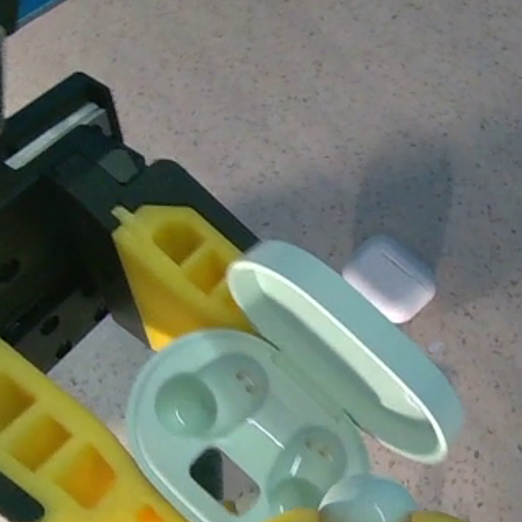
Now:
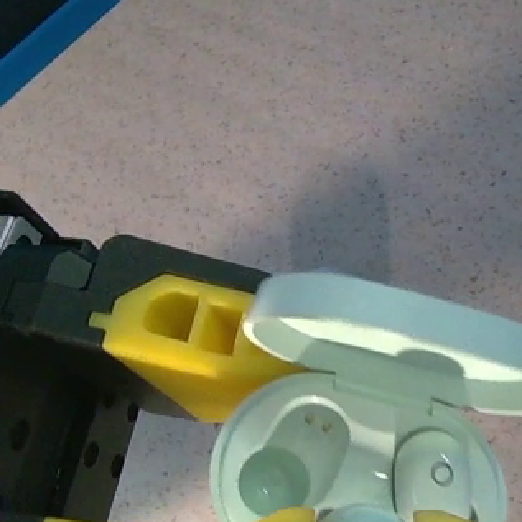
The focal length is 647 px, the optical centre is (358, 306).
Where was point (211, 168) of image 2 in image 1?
[296, 105]
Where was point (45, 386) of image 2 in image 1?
moved
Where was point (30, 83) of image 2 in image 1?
out of view
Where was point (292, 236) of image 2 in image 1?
[359, 195]
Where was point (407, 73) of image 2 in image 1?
[503, 61]
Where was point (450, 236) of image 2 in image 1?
[503, 236]
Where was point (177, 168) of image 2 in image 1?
[263, 95]
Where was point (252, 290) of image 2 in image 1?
moved
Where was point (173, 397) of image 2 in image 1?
moved
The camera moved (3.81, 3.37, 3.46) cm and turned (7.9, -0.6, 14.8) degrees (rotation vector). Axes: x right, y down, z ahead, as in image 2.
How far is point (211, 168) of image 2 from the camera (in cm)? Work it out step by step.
Match in image 1: (296, 105)
Lens distortion: small
Without the rotation = (296, 105) rotated by (-7.9, 0.6, -14.8) degrees = (268, 219)
Parallax in x = 268 - 211 = 57 px
Pixels from centre = 268 - 358 = -90 px
Depth = (focal length × move right - pixels from centre × move ahead) / parallax = (647 × 3.81 - (-90) × 3.46) / 57 = (2465.07 - (-311.4)) / 57 = 2776.47 / 57 = 48.7 cm
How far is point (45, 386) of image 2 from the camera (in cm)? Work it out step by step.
Match in image 1: it moved, so can't triangulate
Depth ≈ 14.6 cm
